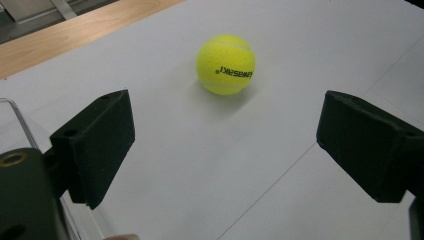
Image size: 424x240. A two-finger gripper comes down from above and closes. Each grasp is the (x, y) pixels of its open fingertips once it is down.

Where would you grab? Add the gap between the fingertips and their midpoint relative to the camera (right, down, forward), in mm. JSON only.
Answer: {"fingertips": [[186, 63], [263, 74]], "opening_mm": 86, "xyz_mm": [14, -57, 243]}

